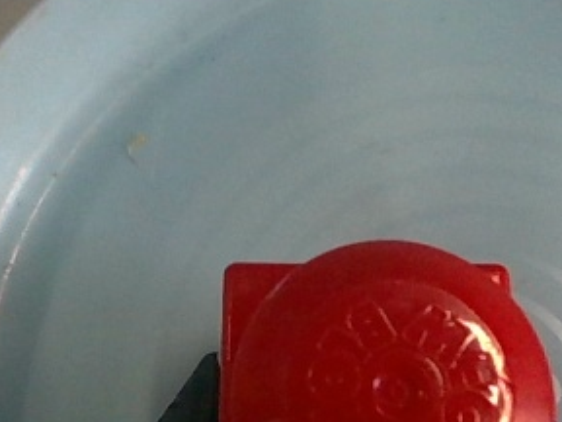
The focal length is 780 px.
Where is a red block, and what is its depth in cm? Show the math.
Location: (387, 385)
Edges: (221, 404), (554, 413)
Size in pixels = sqrt((554 - 221)^2 + (413 - 404)^2) = 333 px
Physical size ≈ 3.1 cm
Depth = focal length * physical size / size in pixels = 780 * 3.1 / 333 = 7.3 cm
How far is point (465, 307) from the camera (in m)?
0.07
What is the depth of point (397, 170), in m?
0.13
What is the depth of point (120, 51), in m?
0.14
